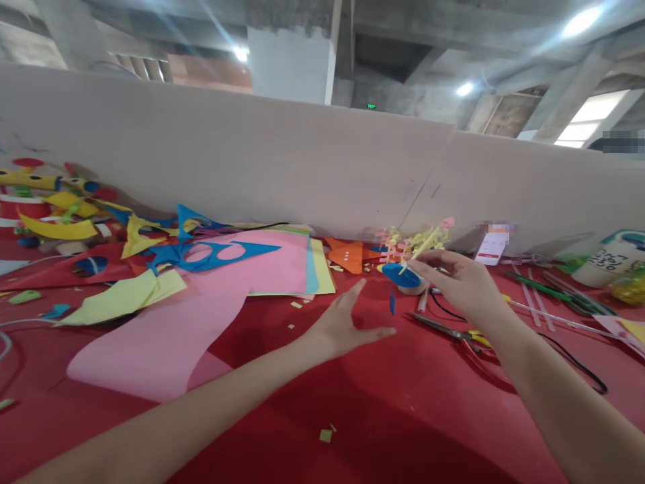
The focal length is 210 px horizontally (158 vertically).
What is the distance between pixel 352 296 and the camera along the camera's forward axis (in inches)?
12.15

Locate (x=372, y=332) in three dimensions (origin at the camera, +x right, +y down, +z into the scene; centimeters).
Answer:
(6.6, 15.4, 26.5)

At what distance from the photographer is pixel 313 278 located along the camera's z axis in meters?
0.45

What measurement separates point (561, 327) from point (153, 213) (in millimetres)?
1005

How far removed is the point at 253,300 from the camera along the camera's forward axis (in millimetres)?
386

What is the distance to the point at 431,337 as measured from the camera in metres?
0.33

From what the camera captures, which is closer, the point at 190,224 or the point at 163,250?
the point at 163,250

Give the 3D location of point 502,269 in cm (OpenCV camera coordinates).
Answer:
(51.9, 10.5, 54.8)

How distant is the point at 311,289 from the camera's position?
427 millimetres

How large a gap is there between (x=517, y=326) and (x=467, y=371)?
0.589ft

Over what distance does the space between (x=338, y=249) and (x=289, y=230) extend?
0.15 metres

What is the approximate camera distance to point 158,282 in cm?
39.8

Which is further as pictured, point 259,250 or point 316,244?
point 316,244

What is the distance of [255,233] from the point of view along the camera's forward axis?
0.54 metres

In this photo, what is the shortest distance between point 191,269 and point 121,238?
0.22 metres

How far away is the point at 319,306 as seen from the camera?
402mm

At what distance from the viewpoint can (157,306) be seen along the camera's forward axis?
14.21 inches

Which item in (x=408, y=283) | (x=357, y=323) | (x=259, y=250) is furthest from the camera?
(x=259, y=250)

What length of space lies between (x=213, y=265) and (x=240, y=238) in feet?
0.36

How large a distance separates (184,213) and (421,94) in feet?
24.76

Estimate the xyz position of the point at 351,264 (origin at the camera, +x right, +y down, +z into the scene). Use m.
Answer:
(0.075, 0.072, 0.507)

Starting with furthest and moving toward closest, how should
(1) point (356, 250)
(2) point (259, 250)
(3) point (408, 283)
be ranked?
(1) point (356, 250)
(2) point (259, 250)
(3) point (408, 283)

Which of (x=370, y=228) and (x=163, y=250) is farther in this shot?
(x=370, y=228)
